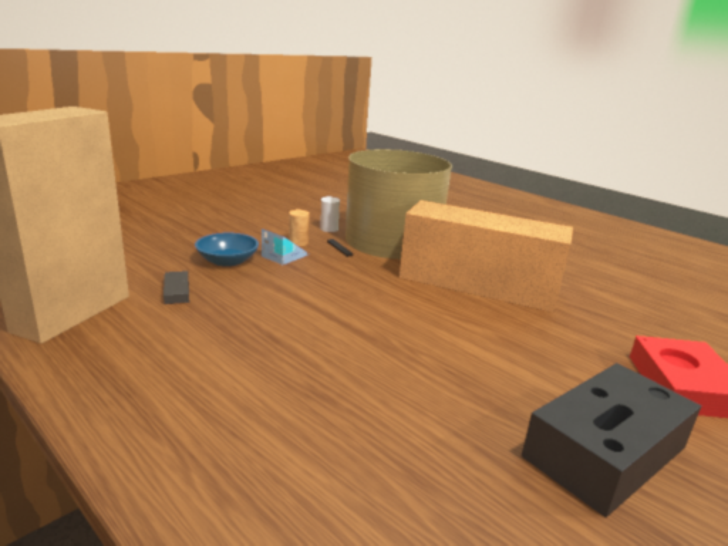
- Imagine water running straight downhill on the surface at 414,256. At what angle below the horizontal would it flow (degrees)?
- 90 deg
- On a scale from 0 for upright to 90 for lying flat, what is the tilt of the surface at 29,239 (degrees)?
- 0 deg
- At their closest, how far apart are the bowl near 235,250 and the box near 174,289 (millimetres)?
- 42 mm
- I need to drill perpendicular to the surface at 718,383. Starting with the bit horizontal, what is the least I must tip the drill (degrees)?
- 90 deg
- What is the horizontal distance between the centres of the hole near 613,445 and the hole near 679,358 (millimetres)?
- 231 mm
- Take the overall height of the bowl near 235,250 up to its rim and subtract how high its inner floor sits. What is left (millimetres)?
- 21 mm
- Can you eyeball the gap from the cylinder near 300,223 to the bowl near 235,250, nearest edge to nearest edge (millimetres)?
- 72 mm
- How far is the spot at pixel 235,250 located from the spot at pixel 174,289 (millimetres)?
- 168 mm
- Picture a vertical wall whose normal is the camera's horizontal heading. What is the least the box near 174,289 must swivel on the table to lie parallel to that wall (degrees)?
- 73 deg
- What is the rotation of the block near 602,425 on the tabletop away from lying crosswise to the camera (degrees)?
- 38 deg
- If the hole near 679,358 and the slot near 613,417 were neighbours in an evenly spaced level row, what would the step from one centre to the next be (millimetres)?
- 194 mm
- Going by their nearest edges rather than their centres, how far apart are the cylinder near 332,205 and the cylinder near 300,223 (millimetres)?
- 60 mm
